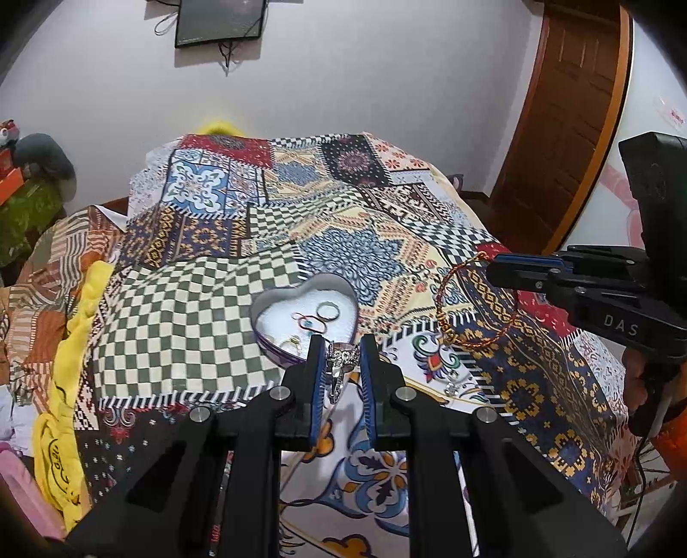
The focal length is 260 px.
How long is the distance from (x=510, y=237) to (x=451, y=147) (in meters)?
0.834

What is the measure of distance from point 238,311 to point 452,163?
1935mm

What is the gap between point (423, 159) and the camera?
63.87 inches

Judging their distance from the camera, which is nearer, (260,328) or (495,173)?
(260,328)

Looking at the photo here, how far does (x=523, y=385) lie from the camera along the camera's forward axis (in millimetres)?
181

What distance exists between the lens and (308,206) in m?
0.460

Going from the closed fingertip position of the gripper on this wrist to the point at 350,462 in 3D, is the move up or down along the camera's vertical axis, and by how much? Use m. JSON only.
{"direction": "down", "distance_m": 0.095}

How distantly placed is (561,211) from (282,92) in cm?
184.2

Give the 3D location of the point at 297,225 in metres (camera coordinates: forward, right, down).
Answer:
(0.391, -0.071, -0.078)

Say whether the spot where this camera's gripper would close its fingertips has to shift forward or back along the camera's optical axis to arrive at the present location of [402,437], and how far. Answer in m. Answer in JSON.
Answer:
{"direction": "back", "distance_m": 0.065}

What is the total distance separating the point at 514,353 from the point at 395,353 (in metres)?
0.125

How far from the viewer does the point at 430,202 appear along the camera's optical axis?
1.937 ft

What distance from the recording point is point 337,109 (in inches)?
47.47

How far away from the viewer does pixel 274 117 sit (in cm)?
112.8

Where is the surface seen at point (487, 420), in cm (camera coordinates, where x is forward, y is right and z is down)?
(6.2, 4.3, 4.4)

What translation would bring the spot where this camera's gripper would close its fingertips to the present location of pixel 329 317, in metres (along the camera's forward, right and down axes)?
(0.108, -0.013, 0.002)

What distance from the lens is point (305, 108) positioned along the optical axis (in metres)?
1.149

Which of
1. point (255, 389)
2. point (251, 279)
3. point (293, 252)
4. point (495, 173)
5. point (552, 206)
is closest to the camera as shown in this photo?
point (255, 389)

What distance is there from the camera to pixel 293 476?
0.148 metres

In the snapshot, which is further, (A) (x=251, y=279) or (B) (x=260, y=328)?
(A) (x=251, y=279)

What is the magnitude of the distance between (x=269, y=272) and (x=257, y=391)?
136mm

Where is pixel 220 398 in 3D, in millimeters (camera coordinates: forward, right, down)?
(193, -108, 106)

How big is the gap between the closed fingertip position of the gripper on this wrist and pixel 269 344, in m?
0.102

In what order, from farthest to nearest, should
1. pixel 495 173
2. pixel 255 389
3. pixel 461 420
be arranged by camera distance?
pixel 495 173 → pixel 255 389 → pixel 461 420

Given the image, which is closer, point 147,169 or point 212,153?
point 147,169

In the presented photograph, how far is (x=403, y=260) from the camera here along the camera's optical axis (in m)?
0.304

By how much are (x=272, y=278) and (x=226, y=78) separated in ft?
3.943
